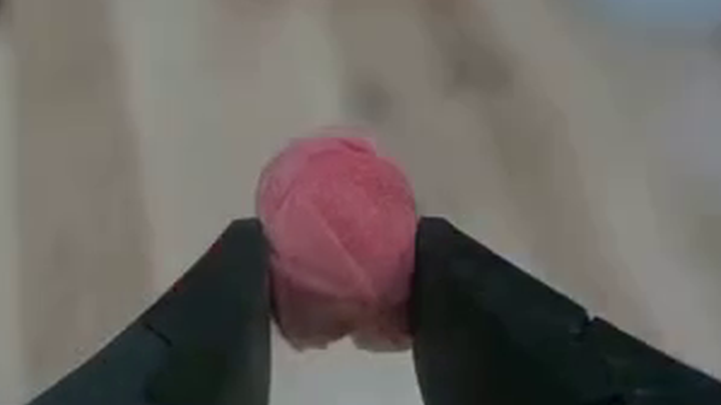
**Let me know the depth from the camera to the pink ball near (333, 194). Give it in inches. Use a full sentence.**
Looking through the camera, the pink ball near (333, 194) is about 4.1 inches away.

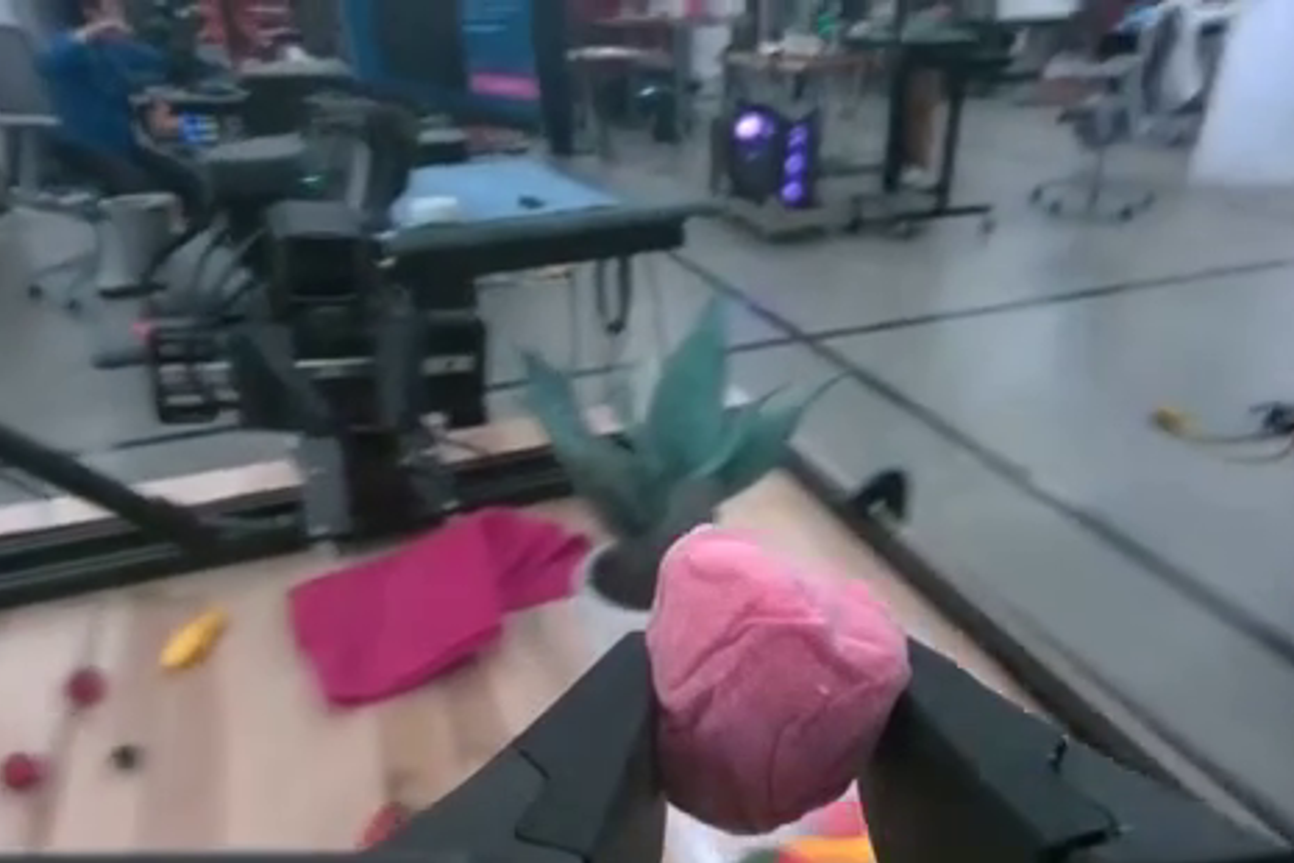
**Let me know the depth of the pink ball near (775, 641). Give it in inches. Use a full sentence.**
Looking through the camera, the pink ball near (775, 641) is about 3.5 inches away.

